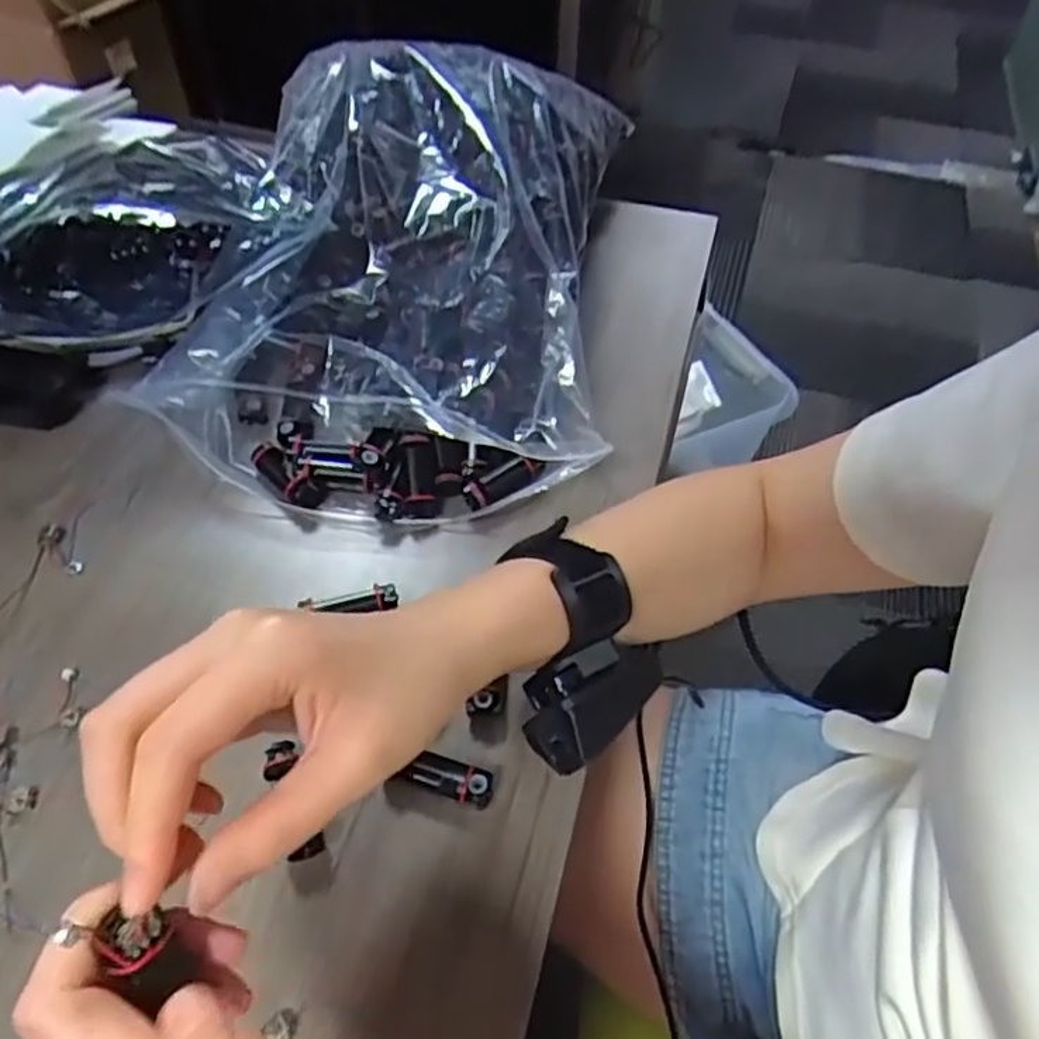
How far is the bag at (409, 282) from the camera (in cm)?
52.5
